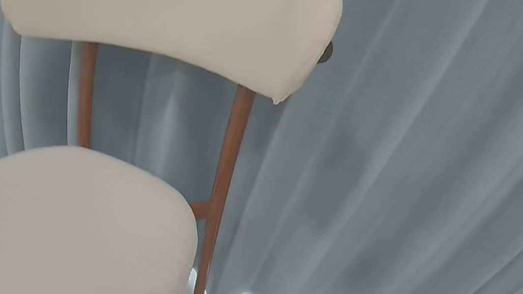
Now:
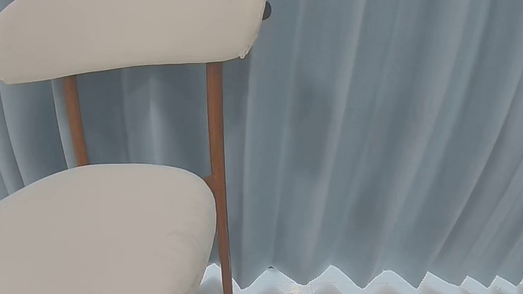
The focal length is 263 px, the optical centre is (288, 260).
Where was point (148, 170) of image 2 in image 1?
[142, 182]
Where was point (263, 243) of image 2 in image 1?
[246, 272]
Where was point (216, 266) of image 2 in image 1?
[192, 279]
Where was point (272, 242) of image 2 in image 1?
[256, 273]
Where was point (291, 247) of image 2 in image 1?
[273, 284]
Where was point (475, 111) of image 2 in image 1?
[509, 218]
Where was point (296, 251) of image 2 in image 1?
[277, 290]
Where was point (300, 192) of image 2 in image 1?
[301, 237]
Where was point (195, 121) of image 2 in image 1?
[213, 132]
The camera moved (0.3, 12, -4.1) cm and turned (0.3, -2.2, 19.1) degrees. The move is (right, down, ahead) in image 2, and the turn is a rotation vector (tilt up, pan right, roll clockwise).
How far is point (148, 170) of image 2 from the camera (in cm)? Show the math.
Match in image 1: (142, 182)
Lens distortion: too large to triangulate
Depth ≈ 42.4 cm
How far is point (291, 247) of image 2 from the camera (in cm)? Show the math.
Match in image 1: (273, 284)
Lens distortion: small
Without the rotation = (273, 284) rotated by (-0.3, 2.2, -19.1) degrees = (292, 287)
Disparity in y = 287 − 247 = 40 px
Pixels from centre = 287 − 260 = 27 px
Depth = (focal length × move down − pixels from centre × move ahead) / disparity = (263 × 12 − 27 × (-4.1)) / 40 = (3156 − (-110.7)) / 40 = 3266.7 / 40 = 81.7 cm
